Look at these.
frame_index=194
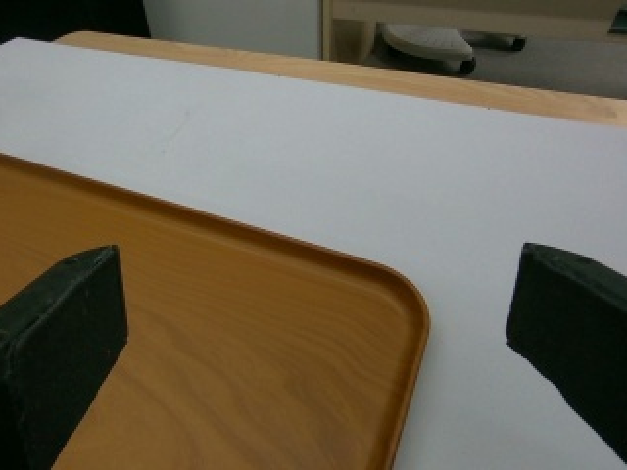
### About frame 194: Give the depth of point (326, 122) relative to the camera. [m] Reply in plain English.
About 0.365 metres.

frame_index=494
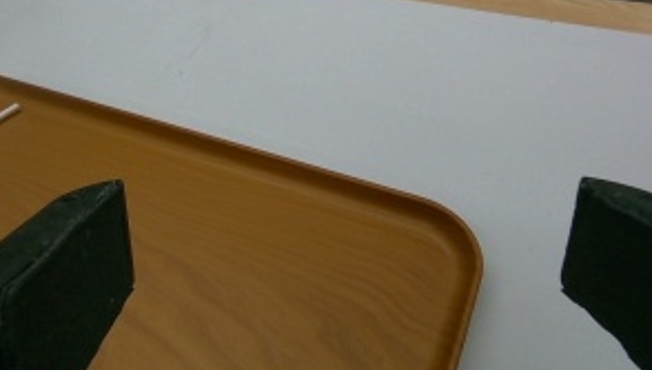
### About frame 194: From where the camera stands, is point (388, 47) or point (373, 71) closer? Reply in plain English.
That would be point (373, 71).

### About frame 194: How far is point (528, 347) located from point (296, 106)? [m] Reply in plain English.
Roughly 0.325 metres.

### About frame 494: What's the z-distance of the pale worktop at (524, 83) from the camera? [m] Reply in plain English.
The camera is 0.310 metres from the pale worktop at (524, 83).

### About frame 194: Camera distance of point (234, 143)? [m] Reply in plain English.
0.343 metres.

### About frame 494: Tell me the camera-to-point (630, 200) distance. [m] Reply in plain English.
I'd estimate 0.088 metres.

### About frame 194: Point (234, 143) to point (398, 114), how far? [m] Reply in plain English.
0.142 metres

